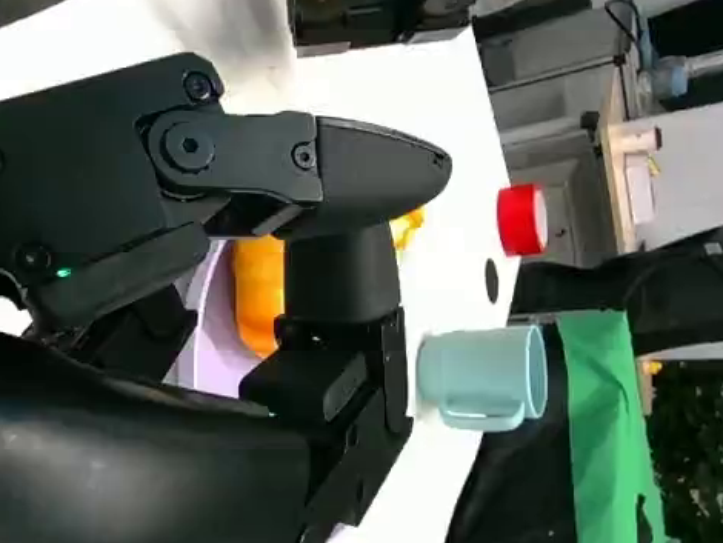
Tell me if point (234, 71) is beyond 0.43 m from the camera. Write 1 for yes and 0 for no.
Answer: 0
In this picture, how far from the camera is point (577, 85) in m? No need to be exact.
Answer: Approx. 2.1 m.
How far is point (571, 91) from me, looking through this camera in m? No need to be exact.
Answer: Approx. 2.1 m.
